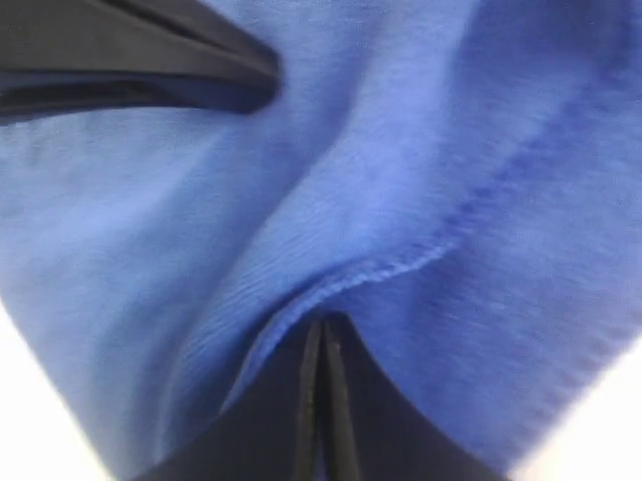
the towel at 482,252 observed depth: 110 mm
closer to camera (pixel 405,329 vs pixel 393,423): pixel 393,423
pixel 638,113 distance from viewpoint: 98 mm
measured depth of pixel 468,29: 105 mm
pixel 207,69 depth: 111 mm
